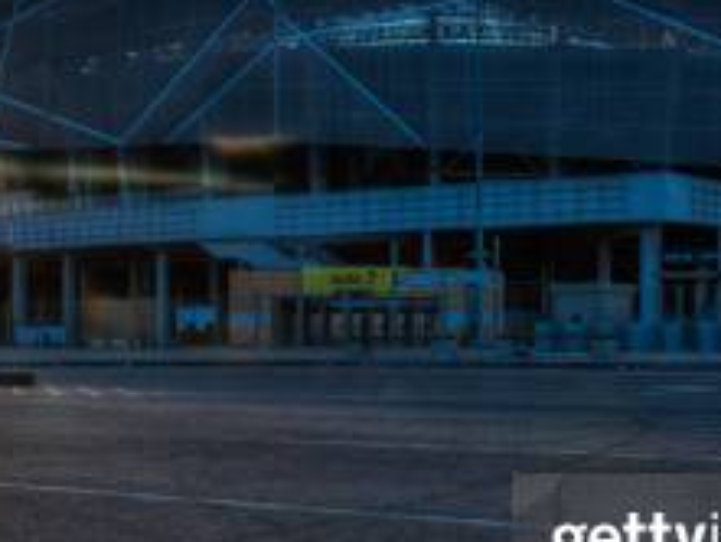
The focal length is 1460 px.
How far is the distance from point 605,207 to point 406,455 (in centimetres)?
5167

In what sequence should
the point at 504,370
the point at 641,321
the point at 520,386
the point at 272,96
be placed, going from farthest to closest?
the point at 272,96
the point at 641,321
the point at 504,370
the point at 520,386

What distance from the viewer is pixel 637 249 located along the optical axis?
71.1 metres

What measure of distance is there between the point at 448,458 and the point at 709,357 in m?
37.3

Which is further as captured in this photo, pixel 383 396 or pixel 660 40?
pixel 660 40

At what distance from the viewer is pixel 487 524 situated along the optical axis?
8.22m

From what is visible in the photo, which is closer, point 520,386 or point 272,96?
point 520,386

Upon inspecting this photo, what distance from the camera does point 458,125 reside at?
77083 millimetres

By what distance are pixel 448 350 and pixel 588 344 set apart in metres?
6.39

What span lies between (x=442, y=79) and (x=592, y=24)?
27.8 feet

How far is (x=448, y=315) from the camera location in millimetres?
60884

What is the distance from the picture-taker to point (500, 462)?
12.0 metres

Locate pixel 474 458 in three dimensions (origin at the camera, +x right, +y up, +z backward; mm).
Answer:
(961, -1583, -12241)

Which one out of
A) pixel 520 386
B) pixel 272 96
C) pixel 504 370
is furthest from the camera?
pixel 272 96

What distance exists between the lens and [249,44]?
78.4 m

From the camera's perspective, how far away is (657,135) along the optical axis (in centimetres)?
7795

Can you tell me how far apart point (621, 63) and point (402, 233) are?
1746 centimetres

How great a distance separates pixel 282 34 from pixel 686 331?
31932 mm

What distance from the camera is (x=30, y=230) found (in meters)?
78.7

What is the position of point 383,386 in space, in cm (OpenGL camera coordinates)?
(44, -224, -2809)

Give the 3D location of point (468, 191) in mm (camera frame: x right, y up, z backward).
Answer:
(4842, 3582, -66152)

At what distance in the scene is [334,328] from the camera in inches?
2540

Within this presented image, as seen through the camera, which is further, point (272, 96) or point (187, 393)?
point (272, 96)
